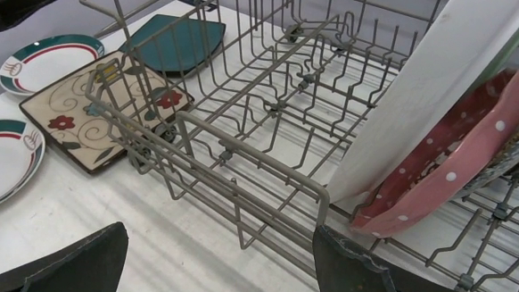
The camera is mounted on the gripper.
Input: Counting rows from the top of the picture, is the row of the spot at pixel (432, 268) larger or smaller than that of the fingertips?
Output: The row number is larger for the spot at pixel (432, 268).
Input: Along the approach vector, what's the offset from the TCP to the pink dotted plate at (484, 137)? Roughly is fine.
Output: About 10 cm.
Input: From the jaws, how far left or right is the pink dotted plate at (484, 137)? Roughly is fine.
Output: For the pink dotted plate at (484, 137): 18 cm to the right.
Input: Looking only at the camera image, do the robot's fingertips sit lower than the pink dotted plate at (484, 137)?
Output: Yes.
